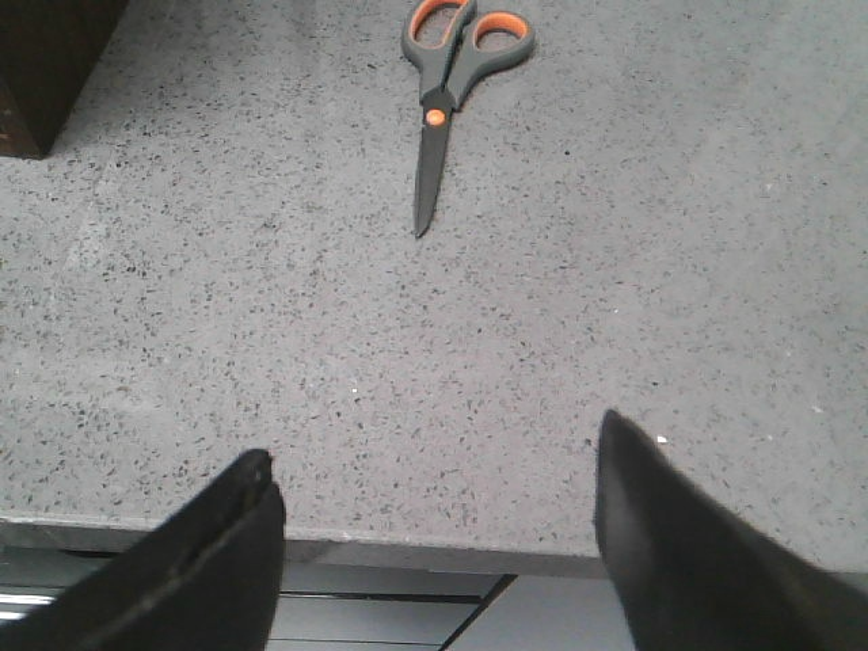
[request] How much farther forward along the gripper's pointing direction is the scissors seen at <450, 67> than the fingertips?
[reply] 12.8 inches.
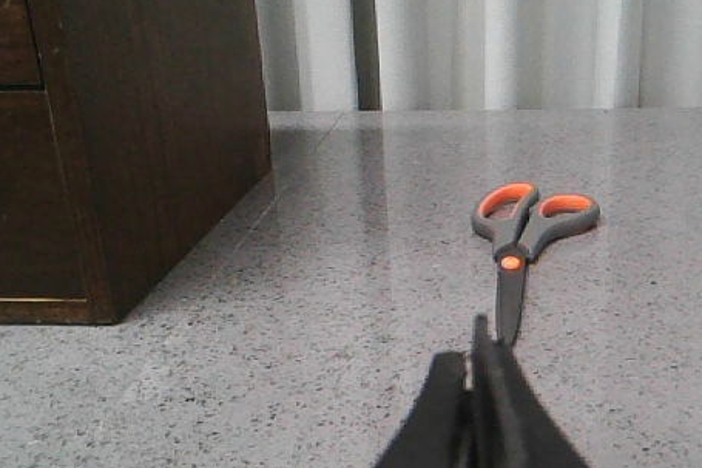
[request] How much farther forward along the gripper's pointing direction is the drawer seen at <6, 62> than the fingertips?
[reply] 8.7 inches.
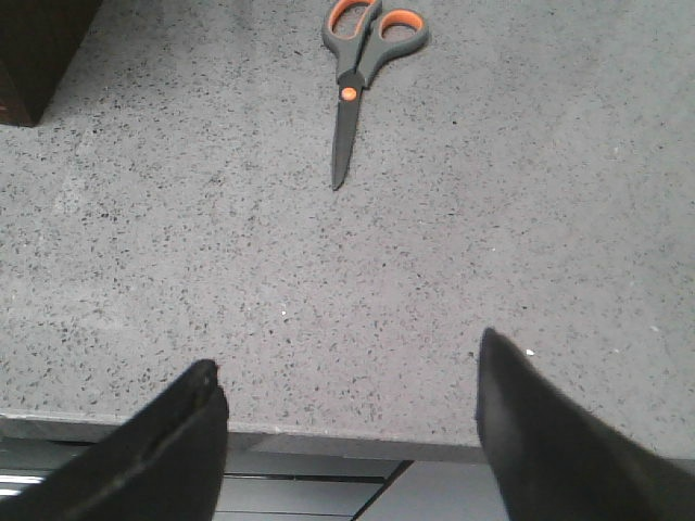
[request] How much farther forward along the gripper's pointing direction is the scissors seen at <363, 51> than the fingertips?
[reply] 12.8 inches.
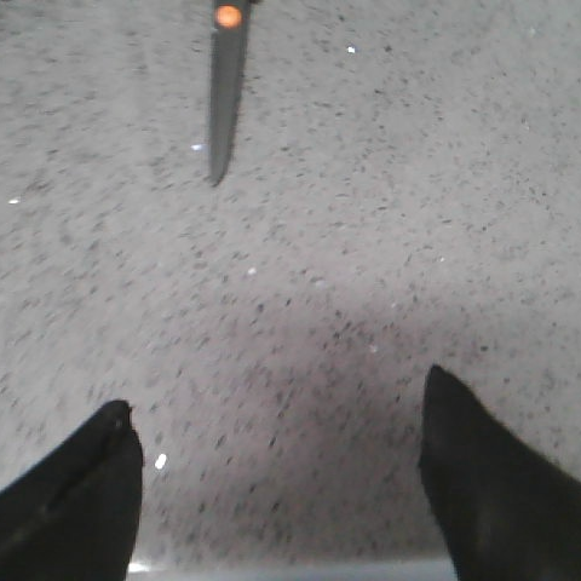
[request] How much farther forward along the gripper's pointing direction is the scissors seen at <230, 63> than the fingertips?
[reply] 7.4 inches.
